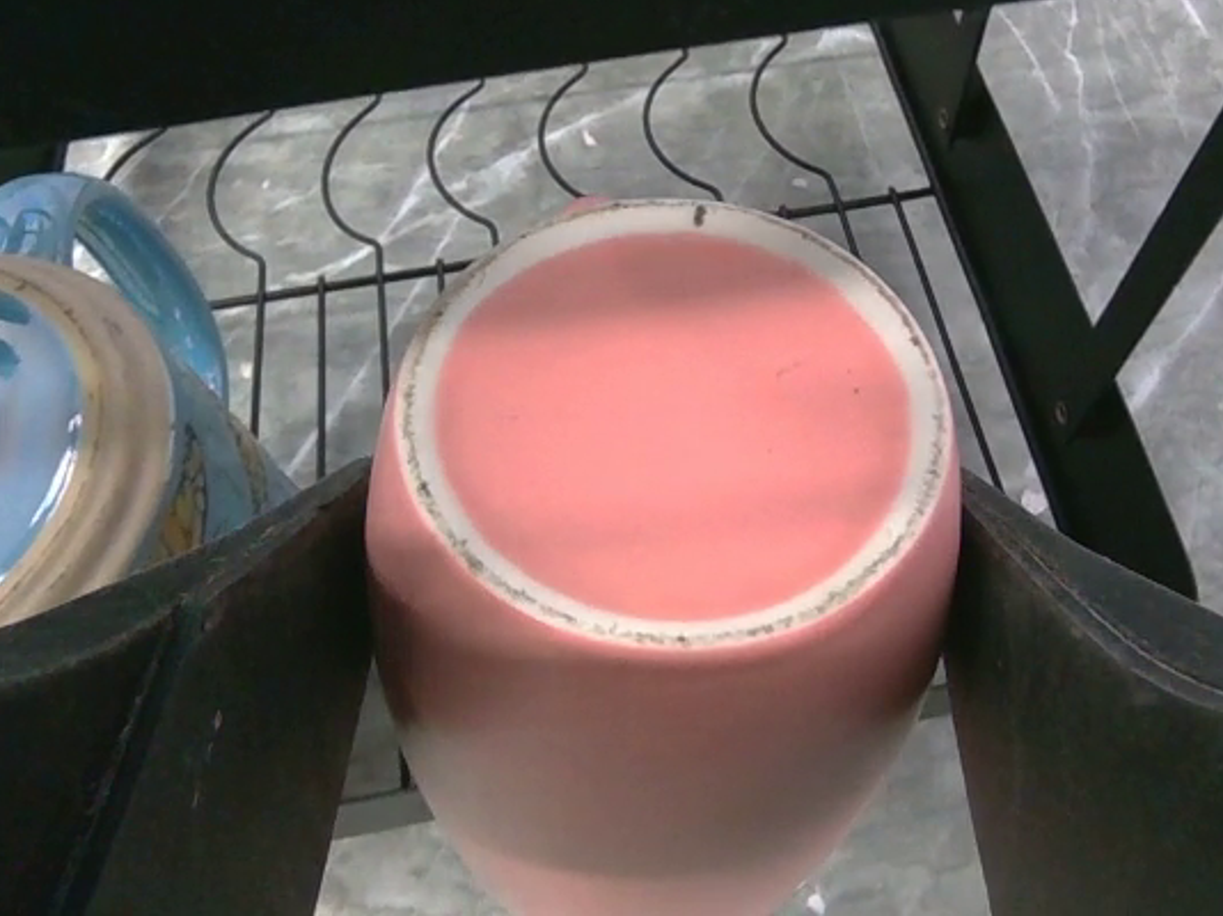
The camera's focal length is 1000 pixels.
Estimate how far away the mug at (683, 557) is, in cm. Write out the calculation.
True span ≈ 6.3 cm
Edges: (369, 557), (953, 557)
Apparent span = 953 - 369 = 584 px
Depth = focal length × true span / apparent span = 1000 × 6.3 / 584 = 10.8 cm
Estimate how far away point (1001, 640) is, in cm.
11.1
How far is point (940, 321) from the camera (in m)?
0.294
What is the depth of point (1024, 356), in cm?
26.5
